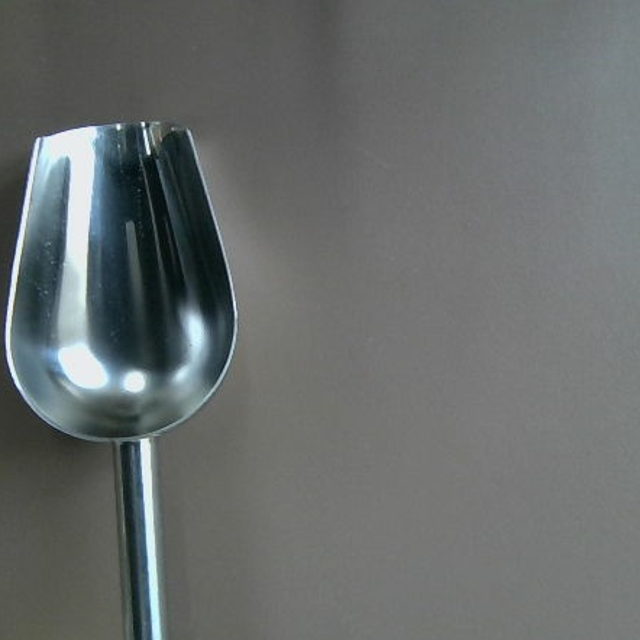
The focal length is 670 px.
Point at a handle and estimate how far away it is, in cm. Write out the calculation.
Position in the image: (141, 556)
Edges: (121, 557), (161, 555)
Span in pixels = √((161 - 121)² + (557 - 555)²) = 40 px
Real span ≈ 1.7 cm
Depth = focal length × real span / span in pixels = 670 × 1.7 / 40 = 28.5 cm
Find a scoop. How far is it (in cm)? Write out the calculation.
Position in the image: (116, 320)
Edges: (14, 380), (205, 404)
Span in pixels = √((205 - 14)² + (404 - 380)²) = 193 px
Real span ≈ 7.9 cm
Depth = focal length × real span / span in pixels = 670 × 7.9 / 193 = 27.4 cm
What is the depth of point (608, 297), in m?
0.321
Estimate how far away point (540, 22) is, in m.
0.313
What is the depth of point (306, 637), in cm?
32.9
